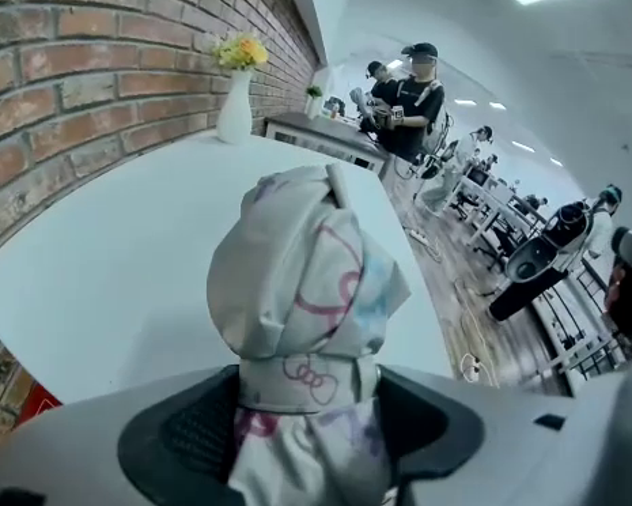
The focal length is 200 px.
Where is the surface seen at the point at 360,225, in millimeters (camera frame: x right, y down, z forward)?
(82, -52, 375)

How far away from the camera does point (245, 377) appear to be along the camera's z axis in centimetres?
7.2

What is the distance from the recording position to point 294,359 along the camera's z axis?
66mm

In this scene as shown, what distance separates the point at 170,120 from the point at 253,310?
0.62 m

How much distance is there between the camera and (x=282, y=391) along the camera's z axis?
6.5 centimetres

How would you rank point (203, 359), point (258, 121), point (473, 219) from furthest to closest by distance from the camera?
point (473, 219)
point (258, 121)
point (203, 359)

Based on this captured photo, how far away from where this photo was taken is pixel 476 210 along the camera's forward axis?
149.56 inches

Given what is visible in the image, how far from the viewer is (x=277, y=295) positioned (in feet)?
0.22

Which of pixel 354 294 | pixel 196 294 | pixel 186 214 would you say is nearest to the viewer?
pixel 354 294

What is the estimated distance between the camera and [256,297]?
6.5cm

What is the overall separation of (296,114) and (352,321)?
6.596 ft

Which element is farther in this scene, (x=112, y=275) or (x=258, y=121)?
(x=258, y=121)

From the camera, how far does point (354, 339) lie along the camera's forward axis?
0.07 meters

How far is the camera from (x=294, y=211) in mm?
79

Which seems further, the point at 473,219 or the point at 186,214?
the point at 473,219

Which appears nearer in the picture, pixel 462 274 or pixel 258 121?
pixel 258 121

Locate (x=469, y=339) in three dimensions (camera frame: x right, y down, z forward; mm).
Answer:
(1302, 702, 1430)

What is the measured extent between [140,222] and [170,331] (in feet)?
0.56

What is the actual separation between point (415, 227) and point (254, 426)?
3.02 m

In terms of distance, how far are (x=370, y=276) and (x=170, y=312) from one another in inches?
6.76

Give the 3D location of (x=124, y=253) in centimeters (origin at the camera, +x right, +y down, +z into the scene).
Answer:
(-21.3, -0.3, 17.7)

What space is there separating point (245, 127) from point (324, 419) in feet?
2.23

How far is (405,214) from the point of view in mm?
2986
